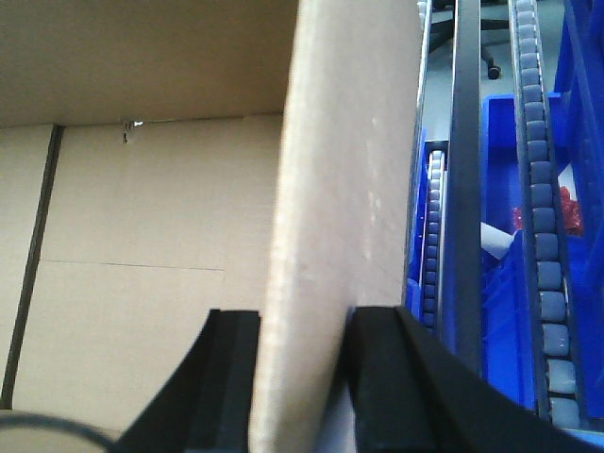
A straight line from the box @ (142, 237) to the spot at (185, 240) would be 39 mm long.
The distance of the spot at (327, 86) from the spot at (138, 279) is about 318 mm.
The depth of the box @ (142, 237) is 380 mm.
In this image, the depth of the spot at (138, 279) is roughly 372 mm.
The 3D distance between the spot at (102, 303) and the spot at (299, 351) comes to 340 mm.
